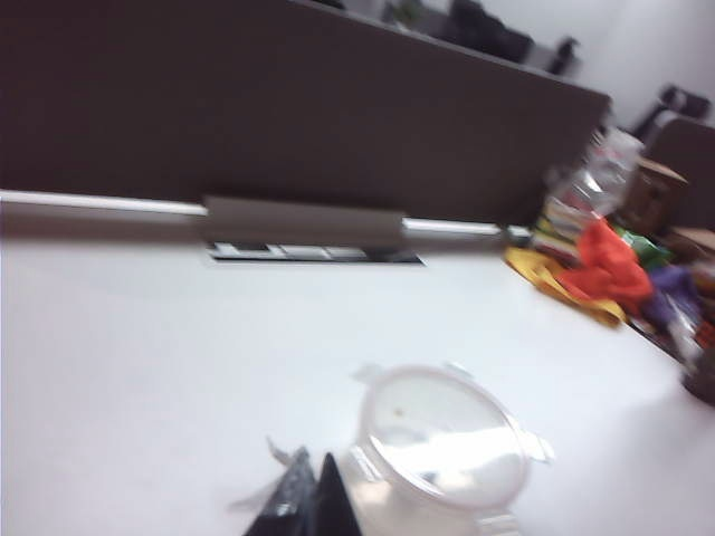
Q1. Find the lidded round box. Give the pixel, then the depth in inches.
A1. (440, 446), 18 inches

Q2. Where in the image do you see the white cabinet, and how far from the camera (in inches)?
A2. The camera can't see the white cabinet from here.

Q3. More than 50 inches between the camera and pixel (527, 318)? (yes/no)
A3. No.

